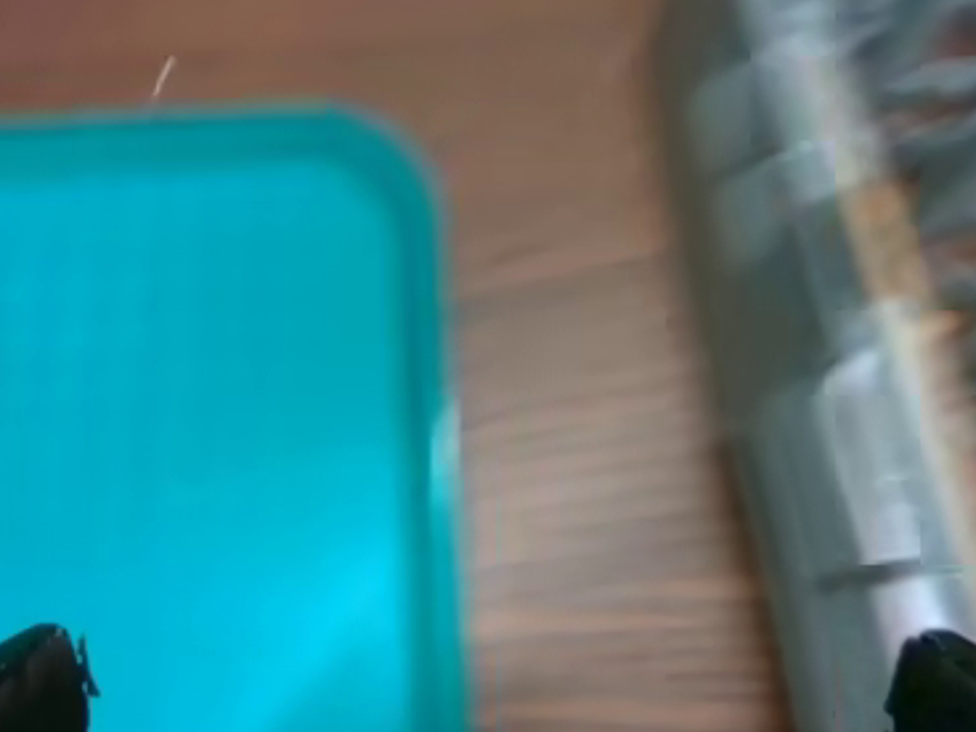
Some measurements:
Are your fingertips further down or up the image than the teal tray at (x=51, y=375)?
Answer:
down
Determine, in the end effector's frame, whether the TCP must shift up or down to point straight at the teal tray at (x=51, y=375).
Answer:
down
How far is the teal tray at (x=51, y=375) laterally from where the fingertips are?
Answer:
left by 14.5 centimeters
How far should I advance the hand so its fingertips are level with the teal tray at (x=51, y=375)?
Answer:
about 18.2 centimeters
